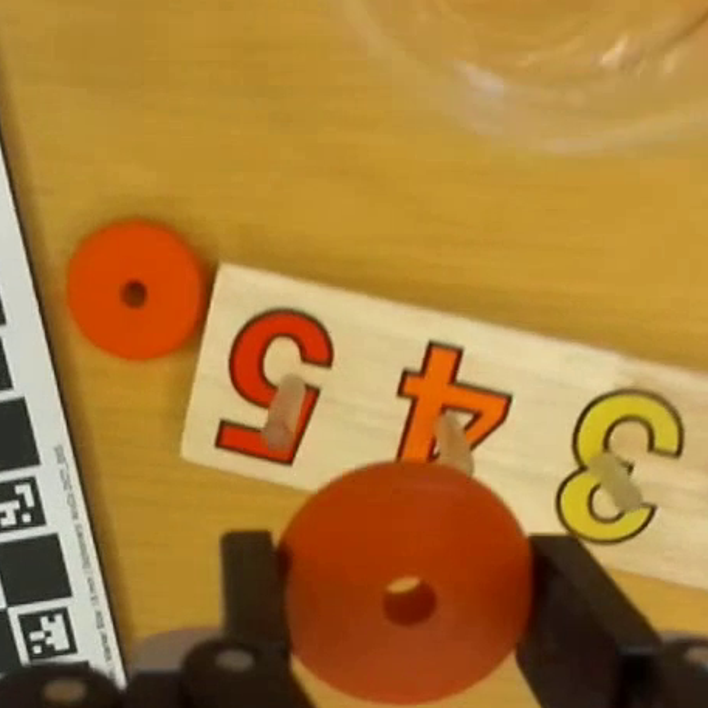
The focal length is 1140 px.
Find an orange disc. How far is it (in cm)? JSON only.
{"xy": [403, 539], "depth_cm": 15.8}
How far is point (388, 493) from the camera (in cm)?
15.8
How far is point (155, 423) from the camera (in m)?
0.316
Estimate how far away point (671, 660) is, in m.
0.127
